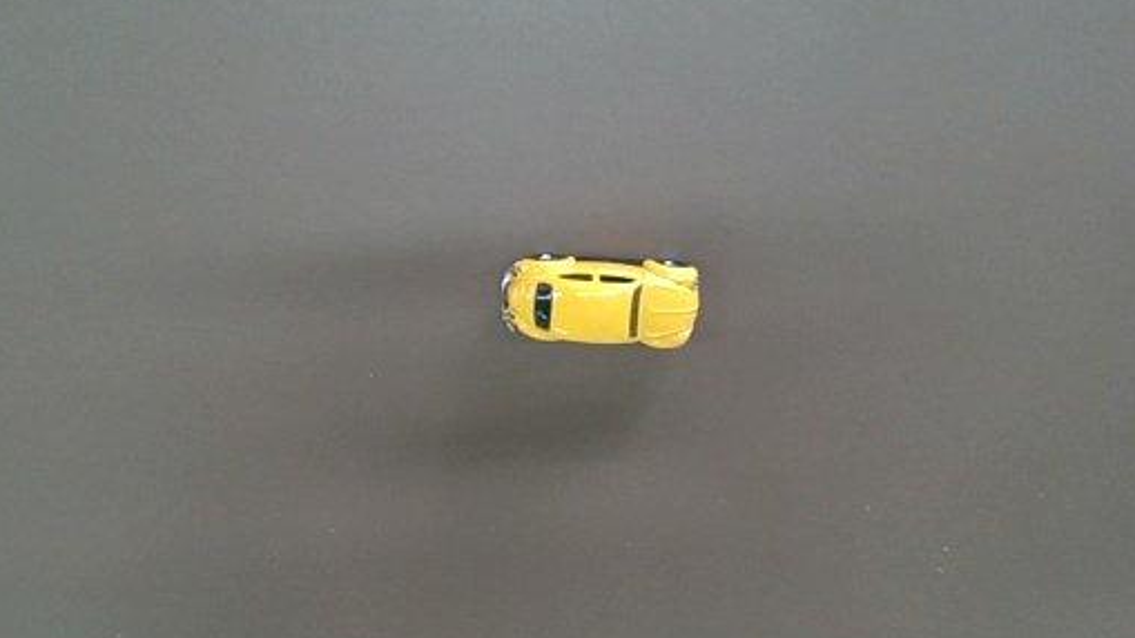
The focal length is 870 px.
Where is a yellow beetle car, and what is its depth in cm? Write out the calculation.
Pixel: (585, 300)
Edges: (502, 297), (695, 304)
Apparent size = sqrt((695 - 502)^2 + (304 - 297)^2) = 193 px
Actual size ≈ 10.7 cm
Distance = focal length * actual size / apparent size = 870 * 10.7 / 193 = 48.2 cm
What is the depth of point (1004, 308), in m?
0.494
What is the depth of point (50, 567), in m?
0.573
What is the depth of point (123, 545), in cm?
56.5
